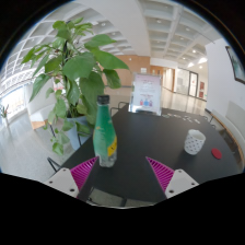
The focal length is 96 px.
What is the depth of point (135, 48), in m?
4.555
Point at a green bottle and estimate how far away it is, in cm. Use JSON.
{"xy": [105, 133], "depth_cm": 22.3}
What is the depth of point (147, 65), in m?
6.397
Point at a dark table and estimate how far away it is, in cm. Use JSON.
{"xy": [142, 148], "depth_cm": 36.3}
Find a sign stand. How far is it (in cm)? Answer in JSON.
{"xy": [146, 94], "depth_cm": 71.6}
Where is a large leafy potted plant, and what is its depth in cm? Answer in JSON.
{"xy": [72, 77], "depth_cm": 35.5}
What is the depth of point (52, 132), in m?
0.836
